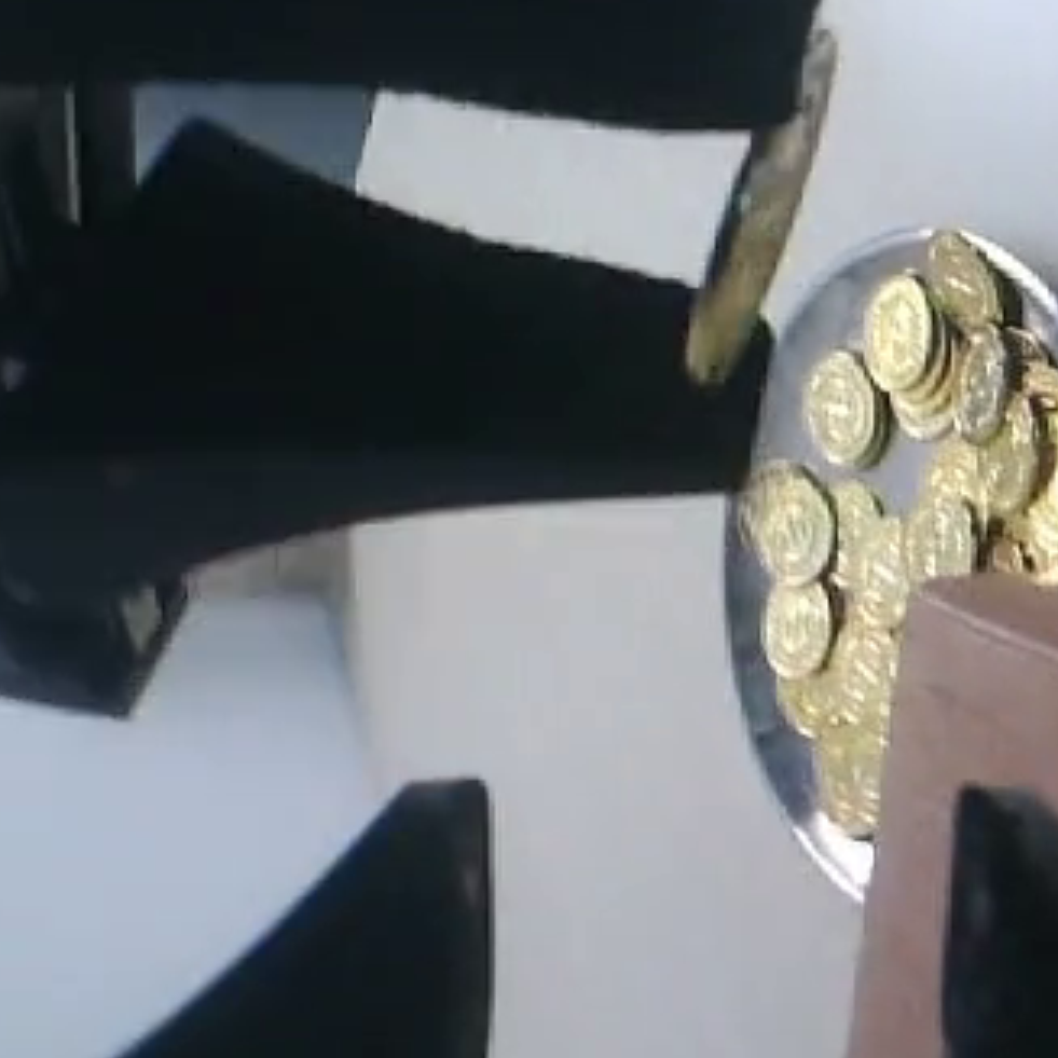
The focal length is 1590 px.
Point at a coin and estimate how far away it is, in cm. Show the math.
Location: (842, 402)
Edges: (847, 351), (847, 464)
Apparent size = 464 - 351 = 113 px
Physical size: about 3.6 cm
Depth = focal length * physical size / apparent size = 1590 * 3.6 / 113 = 50.7 cm
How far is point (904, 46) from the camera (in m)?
0.499
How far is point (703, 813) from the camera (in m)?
0.595
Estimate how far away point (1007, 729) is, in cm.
29.0
